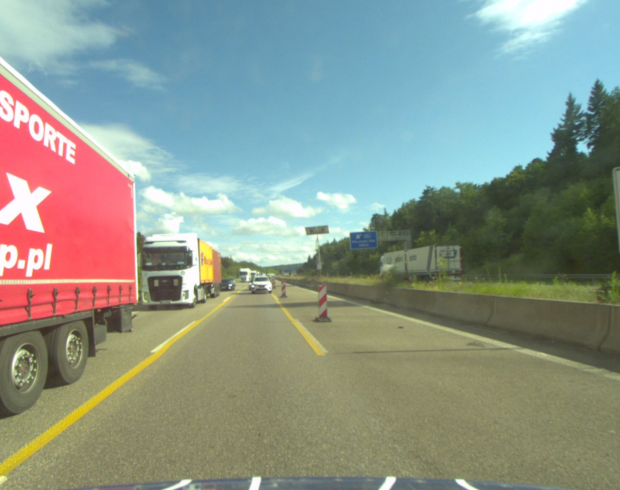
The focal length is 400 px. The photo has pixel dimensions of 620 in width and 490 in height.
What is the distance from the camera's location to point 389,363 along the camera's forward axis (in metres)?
7.39

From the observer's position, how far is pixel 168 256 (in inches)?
754

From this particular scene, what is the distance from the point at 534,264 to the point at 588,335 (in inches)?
1637

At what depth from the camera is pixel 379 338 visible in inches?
392

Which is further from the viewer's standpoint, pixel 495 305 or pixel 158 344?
pixel 495 305

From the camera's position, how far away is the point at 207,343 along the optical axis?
9.71 m

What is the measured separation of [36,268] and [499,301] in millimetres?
10512

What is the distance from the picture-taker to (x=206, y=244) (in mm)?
24736

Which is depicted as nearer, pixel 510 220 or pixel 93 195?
pixel 93 195

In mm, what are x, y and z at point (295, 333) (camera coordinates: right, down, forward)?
(-473, 2503, 11041)

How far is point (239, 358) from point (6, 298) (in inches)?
182

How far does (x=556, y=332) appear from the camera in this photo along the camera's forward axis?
8.95 m

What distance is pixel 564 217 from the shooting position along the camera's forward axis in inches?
1683

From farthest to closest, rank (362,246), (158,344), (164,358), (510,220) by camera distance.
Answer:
(362,246) > (510,220) > (158,344) > (164,358)

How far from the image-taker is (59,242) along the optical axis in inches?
201

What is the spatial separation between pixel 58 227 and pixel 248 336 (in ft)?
21.0

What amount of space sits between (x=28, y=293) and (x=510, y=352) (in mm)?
8328

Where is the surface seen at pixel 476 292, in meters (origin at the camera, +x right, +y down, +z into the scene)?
(4.86, 1.48, 12.66)

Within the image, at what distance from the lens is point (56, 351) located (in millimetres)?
5007

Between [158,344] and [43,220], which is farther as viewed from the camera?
[158,344]

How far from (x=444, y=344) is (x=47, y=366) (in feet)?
25.4

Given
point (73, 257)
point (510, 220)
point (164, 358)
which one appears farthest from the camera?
point (510, 220)

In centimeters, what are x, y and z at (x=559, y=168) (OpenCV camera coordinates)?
(4727, -1440, 8596)
